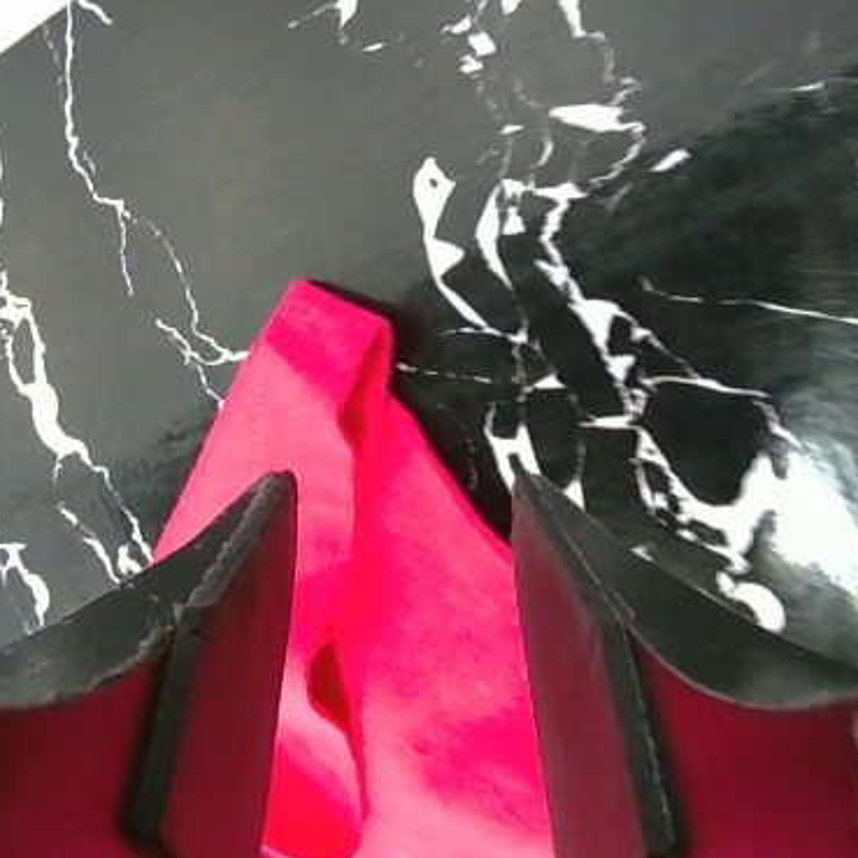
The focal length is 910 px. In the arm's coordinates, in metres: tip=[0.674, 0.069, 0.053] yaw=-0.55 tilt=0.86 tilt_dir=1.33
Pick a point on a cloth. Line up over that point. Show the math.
Cloth: pixel (408, 812)
Where the gripper would land: (458, 462)
Gap right in the image ≈ -0.011 m
Gap up in the image ≈ -0.075 m
Image right, in the arm's axes = (cos(yaw), sin(yaw)) = (cos(-0.55), sin(-0.55)) = (0.853, -0.523)
Image up, in the arm's axes = (-sin(yaw), cos(yaw)) = (0.523, 0.853)
Move = gap right × image right + gap up × image up = -0.011 × (0.853, -0.523) + (-0.075) × (0.523, 0.853) = (-0.049, -0.058) m
Goal = tip + move = (0.674, 0.069) + (-0.049, -0.058) = (0.625, 0.011) m
Length of the move = √((-0.049)² + (-0.058)²) = 0.076 m
Lined up before moving (within 0.02 m)? 0.076 ≥ 0.02, so no
